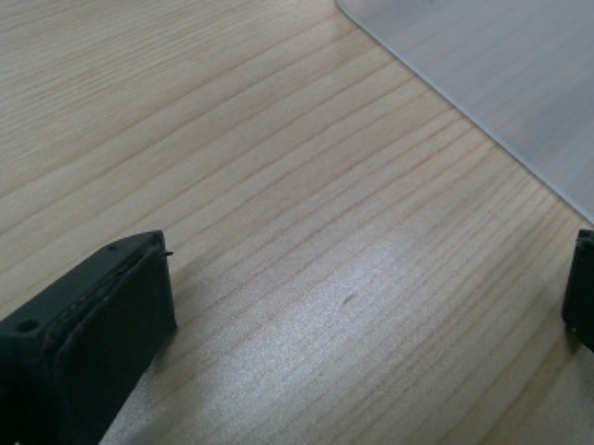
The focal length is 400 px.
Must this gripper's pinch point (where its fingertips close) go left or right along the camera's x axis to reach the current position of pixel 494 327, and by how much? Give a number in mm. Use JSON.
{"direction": "right", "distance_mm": 30}

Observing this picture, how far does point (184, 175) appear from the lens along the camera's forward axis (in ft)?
0.386

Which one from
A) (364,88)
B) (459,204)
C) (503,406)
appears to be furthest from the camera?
(364,88)

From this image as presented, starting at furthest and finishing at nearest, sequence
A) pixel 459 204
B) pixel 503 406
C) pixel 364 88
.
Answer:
pixel 364 88
pixel 459 204
pixel 503 406

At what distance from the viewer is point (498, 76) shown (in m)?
0.128

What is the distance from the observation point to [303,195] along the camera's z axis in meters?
0.113

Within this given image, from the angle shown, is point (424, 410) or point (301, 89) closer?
point (424, 410)

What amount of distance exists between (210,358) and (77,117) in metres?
0.088

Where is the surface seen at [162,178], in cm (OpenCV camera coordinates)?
(-3.8, -1.2, 11.8)

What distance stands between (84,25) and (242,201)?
9.7cm

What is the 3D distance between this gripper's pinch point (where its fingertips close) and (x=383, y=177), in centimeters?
2.2

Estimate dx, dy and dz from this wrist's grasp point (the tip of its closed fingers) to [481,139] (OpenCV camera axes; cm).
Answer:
(3.8, -3.2, 0.4)

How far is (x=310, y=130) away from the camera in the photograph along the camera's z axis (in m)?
0.122

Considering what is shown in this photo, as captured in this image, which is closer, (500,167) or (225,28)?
(500,167)

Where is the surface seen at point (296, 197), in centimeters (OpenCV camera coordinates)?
(0.0, -0.7, 11.2)

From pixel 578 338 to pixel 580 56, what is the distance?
9.7cm

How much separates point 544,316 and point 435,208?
3.8cm

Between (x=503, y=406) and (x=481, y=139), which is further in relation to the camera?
(x=481, y=139)

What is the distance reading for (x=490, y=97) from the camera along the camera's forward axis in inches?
4.88

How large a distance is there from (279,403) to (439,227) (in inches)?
2.34

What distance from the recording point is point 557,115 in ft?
0.392

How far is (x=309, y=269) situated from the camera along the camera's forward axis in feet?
0.338

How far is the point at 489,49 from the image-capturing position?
133mm

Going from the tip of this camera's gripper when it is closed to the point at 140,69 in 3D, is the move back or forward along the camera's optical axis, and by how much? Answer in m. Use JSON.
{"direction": "forward", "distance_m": 0.025}

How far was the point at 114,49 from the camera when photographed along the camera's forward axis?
143mm

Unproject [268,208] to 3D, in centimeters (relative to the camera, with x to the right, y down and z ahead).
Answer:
(-0.8, -0.4, 11.1)
